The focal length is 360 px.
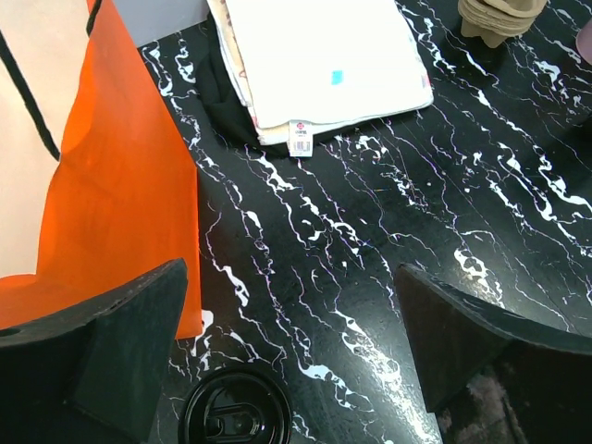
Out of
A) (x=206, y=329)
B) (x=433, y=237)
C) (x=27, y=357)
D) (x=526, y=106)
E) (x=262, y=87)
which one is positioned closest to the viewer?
(x=27, y=357)

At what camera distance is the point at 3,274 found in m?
0.140

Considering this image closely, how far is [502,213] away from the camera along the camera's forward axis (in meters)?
0.448

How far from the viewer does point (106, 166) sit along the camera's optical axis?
8.01 inches

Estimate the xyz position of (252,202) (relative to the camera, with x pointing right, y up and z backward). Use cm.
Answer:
(-5.5, 2.9, -45.0)

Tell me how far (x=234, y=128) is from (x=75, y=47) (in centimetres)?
28.3

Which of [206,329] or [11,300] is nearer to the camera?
[11,300]

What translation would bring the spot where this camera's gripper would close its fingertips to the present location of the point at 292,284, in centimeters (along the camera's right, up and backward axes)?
(-0.3, -4.8, -26.3)

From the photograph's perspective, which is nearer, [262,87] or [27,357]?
[27,357]

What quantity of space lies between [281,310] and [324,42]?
14.32 inches

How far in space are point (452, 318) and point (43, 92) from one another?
0.667 feet

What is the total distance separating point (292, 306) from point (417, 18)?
1.633ft

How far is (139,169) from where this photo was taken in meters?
0.252

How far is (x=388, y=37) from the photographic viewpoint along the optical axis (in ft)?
1.635

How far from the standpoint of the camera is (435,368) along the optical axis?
109 mm

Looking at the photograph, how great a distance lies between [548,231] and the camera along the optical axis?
439mm

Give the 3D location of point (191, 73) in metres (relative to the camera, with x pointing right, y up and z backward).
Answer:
(-0.154, 0.223, -0.525)

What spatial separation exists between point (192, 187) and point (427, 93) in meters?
0.339

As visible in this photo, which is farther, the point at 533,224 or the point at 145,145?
the point at 533,224

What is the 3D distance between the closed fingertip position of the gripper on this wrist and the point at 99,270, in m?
0.110

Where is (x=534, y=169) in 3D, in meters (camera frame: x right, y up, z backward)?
(0.313, 0.074, -0.471)

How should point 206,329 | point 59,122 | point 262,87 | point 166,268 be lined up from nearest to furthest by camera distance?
point 166,268 < point 59,122 < point 206,329 < point 262,87

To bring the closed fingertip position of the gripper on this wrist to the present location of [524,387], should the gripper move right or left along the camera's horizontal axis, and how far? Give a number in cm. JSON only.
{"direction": "right", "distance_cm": 4.5}

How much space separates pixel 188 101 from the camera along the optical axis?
50.7 centimetres

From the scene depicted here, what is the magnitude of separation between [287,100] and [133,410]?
427mm

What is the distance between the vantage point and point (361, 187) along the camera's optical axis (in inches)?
18.07

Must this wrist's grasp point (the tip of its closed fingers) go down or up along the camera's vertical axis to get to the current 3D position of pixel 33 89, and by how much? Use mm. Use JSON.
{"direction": "up", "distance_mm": 86}
